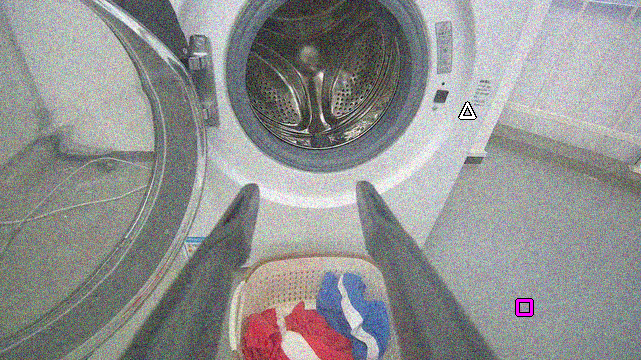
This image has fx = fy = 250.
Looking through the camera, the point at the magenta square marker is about 62.7 cm away.
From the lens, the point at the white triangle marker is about 45.1 cm away.
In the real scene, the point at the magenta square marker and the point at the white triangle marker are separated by 57.9 cm, point to point.
